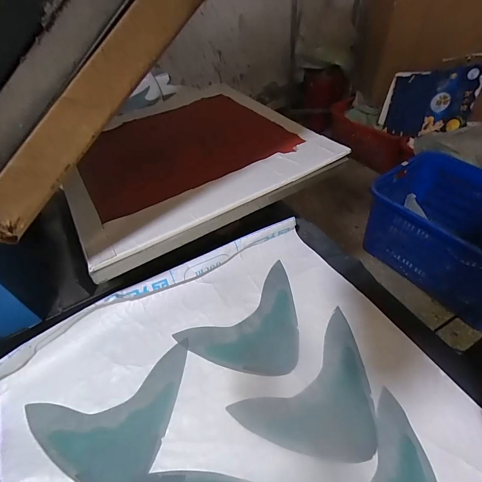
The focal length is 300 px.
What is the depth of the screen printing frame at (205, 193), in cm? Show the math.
Edge pixels: (87, 270), (346, 147)
Real size ≈ 47.7 cm
Size in pixels = sqrt((346 - 87)^2 + (270 - 147)^2) = 287 px
Distance from the camera = focal length * real size / size in pixels = 300 * 47.7 / 287 = 49.9 cm
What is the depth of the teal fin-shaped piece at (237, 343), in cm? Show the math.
Edge pixels: (174, 339), (281, 263)
Real size ≈ 16.7 cm
Size in pixels = sqrt((281 - 174)^2 + (339 - 263)^2) = 131 px
Distance from the camera = focal length * real size / size in pixels = 300 * 16.7 / 131 = 38.2 cm
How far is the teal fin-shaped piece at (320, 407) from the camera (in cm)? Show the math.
Edge pixels: (233, 418), (345, 317)
Real size ≈ 16.3 cm
Size in pixels = sqrt((345 - 233)^2 + (418 - 317)^2) = 151 px
Distance from the camera = focal length * real size / size in pixels = 300 * 16.3 / 151 = 32.4 cm
